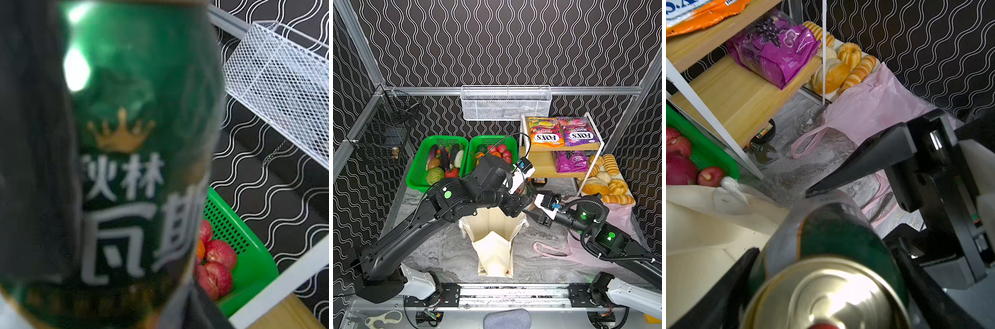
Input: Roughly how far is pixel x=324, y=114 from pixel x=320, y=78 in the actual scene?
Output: about 0.046 m
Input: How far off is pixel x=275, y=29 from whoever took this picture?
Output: about 0.628 m
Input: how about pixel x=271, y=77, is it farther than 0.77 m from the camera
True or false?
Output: false
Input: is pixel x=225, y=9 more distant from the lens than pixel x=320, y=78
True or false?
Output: true
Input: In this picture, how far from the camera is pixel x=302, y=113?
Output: about 0.477 m
